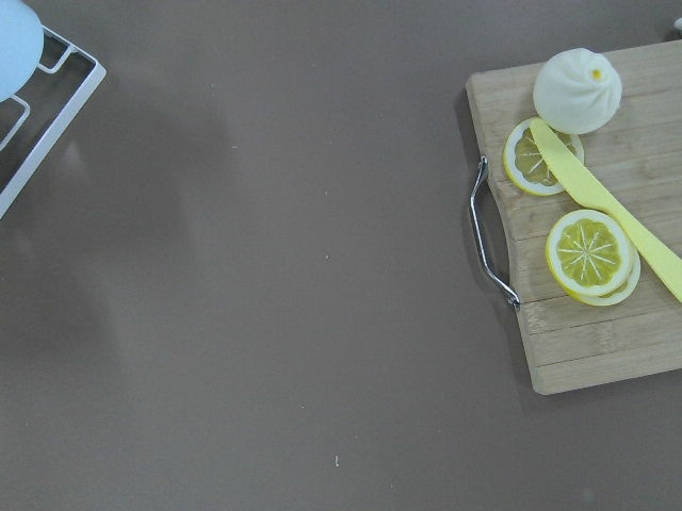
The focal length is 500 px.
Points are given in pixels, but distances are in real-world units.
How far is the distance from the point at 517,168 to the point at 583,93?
64 mm

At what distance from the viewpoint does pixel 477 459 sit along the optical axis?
352 mm

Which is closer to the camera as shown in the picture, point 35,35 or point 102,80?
point 35,35

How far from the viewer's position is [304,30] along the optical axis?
1.286 ft

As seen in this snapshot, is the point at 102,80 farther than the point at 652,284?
Yes

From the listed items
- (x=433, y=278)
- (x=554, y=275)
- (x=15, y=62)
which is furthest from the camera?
(x=433, y=278)

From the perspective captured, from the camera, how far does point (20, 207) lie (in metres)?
0.373

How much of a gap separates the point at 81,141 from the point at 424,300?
0.944 ft

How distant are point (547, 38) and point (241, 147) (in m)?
0.256

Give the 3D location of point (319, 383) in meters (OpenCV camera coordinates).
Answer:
(-0.016, 0.091, 0.358)

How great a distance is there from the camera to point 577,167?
35.7 cm

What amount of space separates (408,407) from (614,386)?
15.0 cm

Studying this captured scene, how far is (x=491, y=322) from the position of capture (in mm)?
364

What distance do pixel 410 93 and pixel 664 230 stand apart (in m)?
0.214

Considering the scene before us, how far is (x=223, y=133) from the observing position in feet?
1.250

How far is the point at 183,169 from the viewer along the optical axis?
37.7 cm

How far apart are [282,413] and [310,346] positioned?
0.051 metres

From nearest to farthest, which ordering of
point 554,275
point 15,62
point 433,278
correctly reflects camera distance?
point 15,62, point 554,275, point 433,278

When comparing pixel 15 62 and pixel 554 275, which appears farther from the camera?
pixel 554 275

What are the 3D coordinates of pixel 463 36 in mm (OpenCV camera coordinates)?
(96, -176, 392)

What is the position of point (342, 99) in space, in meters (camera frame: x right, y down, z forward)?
(0.001, -0.124, 0.385)

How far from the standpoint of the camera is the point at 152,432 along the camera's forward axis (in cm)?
35.3

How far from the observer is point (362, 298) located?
0.366 metres
